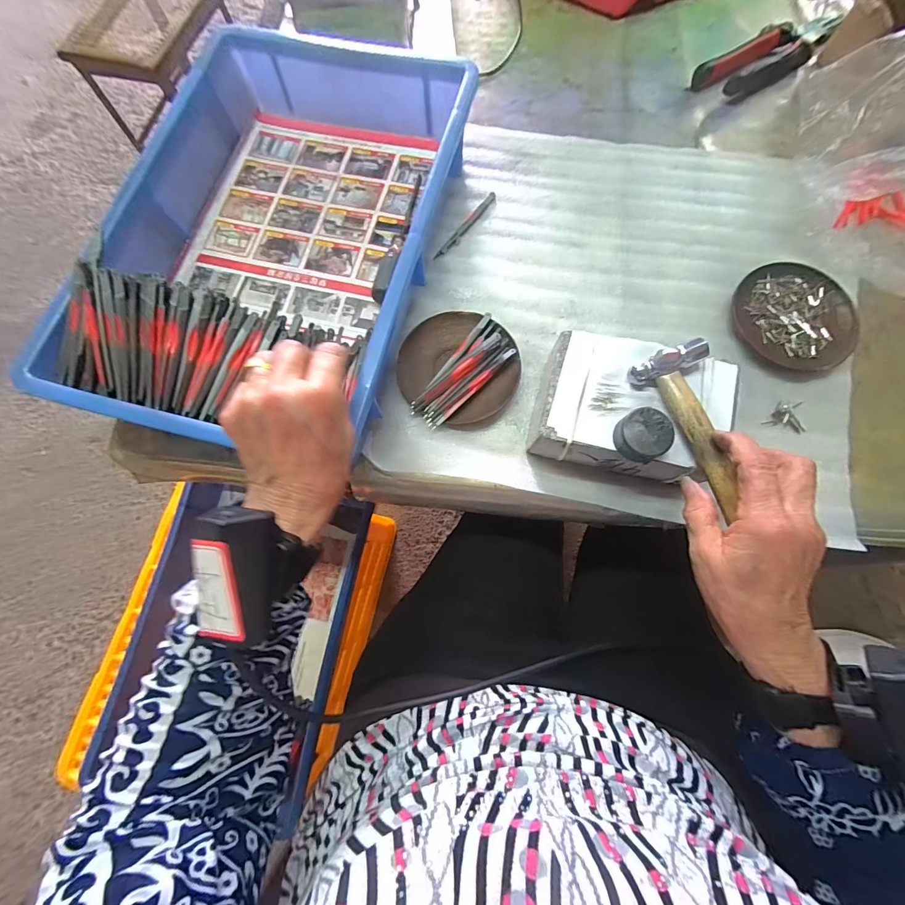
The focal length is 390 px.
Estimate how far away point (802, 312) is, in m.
0.379
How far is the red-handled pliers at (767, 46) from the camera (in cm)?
47.8
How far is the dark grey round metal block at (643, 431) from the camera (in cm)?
29.4
